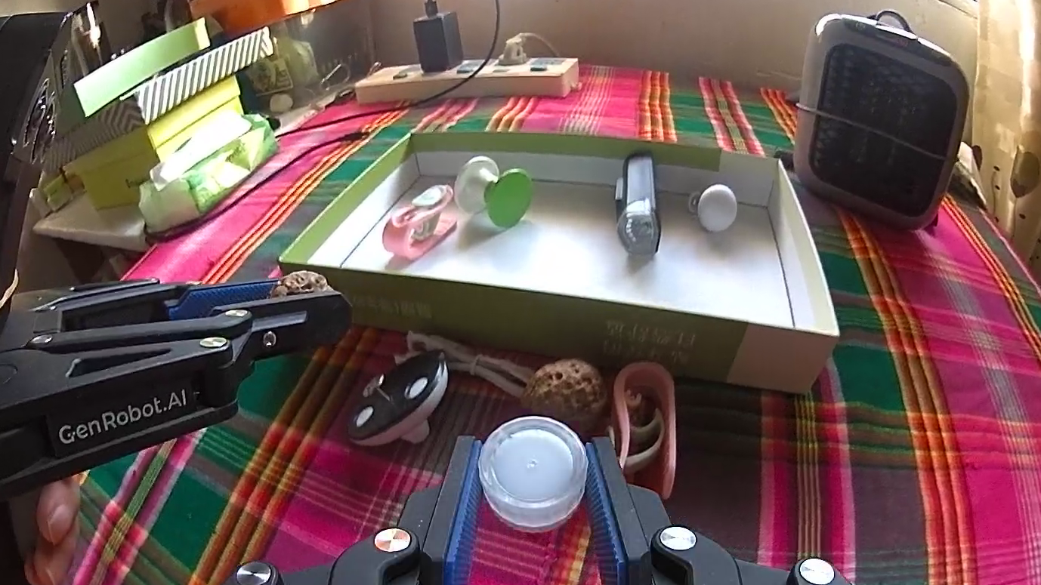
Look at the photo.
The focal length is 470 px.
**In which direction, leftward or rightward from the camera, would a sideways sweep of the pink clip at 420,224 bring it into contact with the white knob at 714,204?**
rightward

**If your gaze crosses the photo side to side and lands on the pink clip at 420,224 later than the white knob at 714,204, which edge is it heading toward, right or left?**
left

